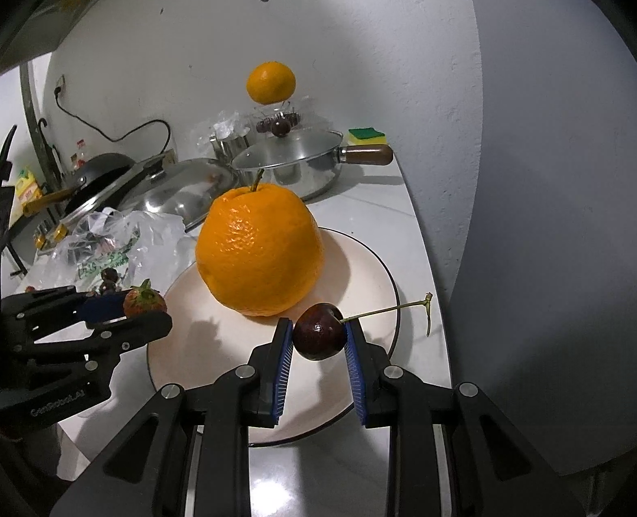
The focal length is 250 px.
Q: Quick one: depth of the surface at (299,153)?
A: 35.0 cm.
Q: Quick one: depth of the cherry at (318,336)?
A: 10.8 cm.
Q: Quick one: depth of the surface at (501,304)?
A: 31.1 cm.
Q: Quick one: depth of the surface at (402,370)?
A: 7.7 cm.
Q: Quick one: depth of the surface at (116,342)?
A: 9.4 cm.
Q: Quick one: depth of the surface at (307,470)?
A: 10.5 cm.
